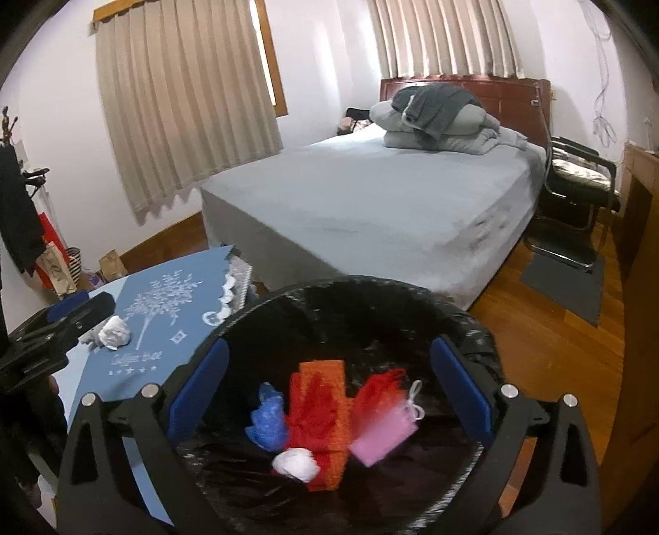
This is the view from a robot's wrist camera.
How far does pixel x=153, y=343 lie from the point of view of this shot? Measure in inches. 12.7
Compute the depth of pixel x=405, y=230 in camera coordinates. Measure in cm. 52.9
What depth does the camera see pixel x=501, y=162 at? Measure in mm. 932
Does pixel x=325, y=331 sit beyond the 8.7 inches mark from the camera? Yes.
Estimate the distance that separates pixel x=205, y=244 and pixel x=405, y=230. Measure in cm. 181.7
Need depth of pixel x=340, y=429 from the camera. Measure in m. 0.282
